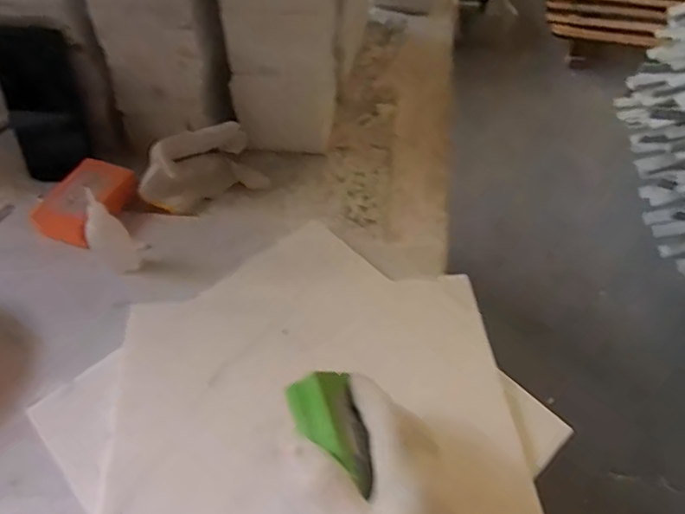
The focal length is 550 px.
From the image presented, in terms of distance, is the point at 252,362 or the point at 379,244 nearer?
the point at 252,362

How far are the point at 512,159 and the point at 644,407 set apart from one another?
90.1 centimetres

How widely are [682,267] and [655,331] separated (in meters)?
0.203

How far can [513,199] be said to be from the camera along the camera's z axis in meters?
1.804

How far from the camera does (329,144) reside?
67.4 centimetres

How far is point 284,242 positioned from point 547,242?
51.04 inches

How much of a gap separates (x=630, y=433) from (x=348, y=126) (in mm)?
1166

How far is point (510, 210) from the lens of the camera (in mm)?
1773

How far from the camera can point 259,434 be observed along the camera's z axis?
1.378 ft

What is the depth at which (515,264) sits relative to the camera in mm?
1645

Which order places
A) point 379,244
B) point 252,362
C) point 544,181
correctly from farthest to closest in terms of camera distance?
point 544,181
point 379,244
point 252,362

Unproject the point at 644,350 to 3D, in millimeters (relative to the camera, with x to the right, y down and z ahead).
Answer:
(762, 237, 1395)

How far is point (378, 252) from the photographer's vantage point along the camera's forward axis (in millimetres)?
556

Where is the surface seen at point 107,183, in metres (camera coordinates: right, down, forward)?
(-0.251, -0.079, 0.591)

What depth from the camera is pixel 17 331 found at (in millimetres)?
496

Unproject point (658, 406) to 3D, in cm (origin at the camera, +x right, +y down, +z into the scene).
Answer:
(78.3, 37.0, 137.0)

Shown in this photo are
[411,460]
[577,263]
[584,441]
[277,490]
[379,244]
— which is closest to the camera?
[411,460]

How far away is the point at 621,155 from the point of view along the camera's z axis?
1.716m

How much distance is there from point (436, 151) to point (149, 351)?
411 millimetres

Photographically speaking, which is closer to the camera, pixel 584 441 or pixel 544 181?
pixel 584 441

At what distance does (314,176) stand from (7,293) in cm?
33.8

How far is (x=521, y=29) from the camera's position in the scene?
2317 mm
